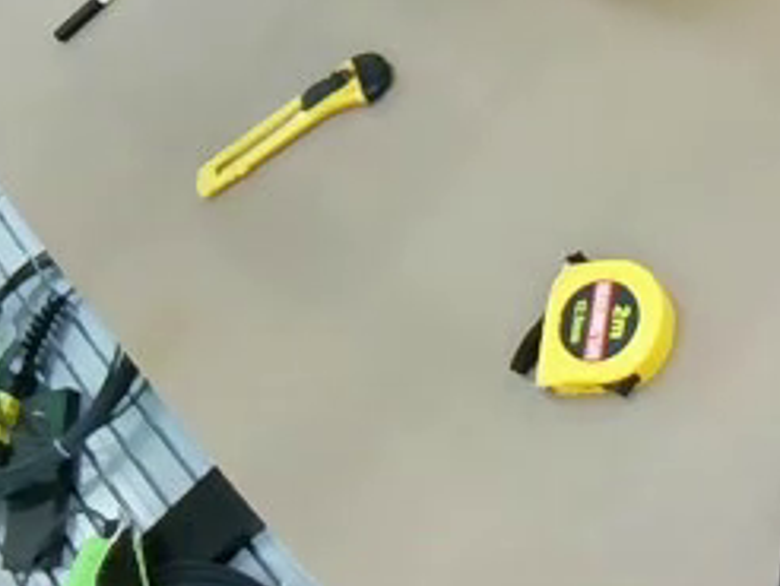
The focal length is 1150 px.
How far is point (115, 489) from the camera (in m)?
0.84
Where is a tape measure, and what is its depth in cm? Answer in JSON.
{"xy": [600, 337], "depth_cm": 49.7}
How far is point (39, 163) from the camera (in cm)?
83.1
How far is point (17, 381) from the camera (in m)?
0.93
